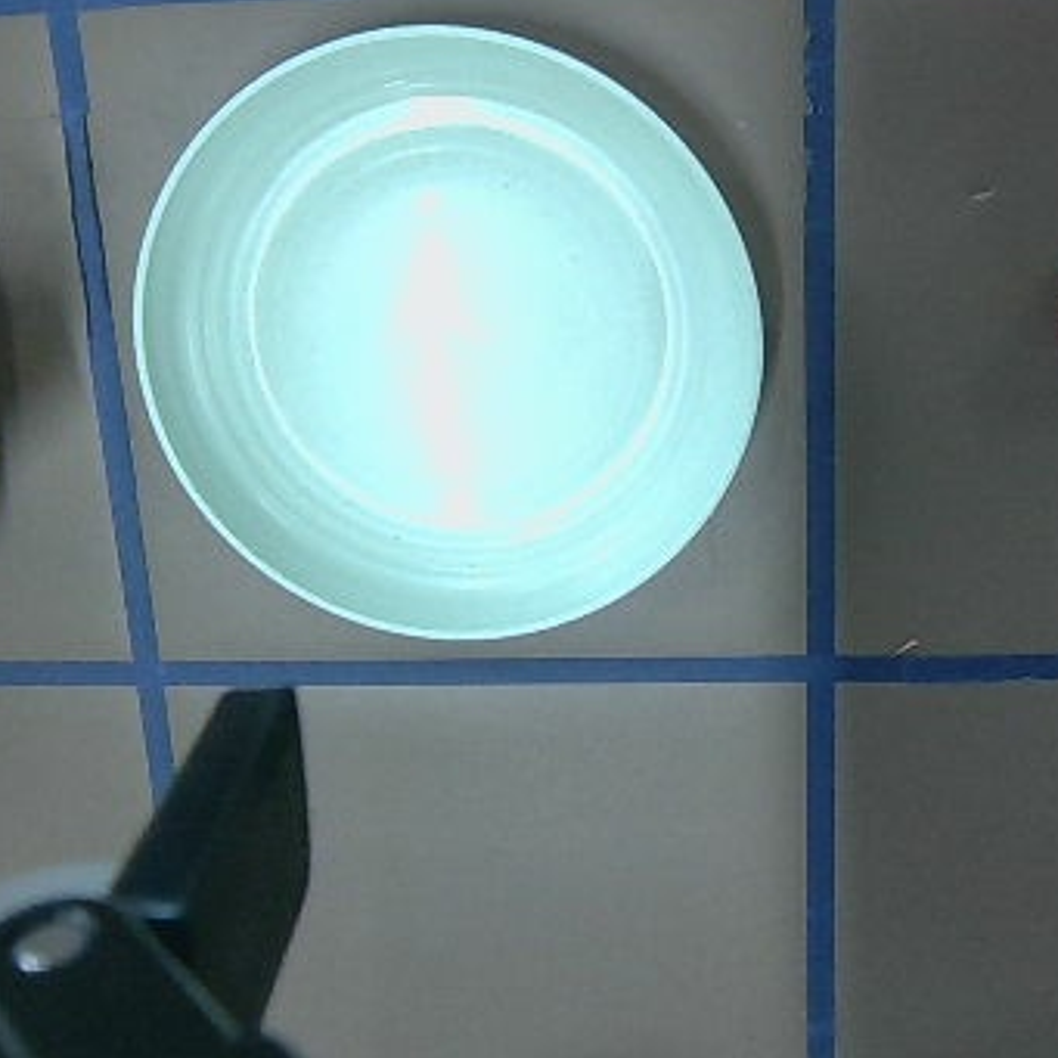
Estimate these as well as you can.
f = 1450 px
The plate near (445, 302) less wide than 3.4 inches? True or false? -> False.
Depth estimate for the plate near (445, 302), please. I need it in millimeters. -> 467
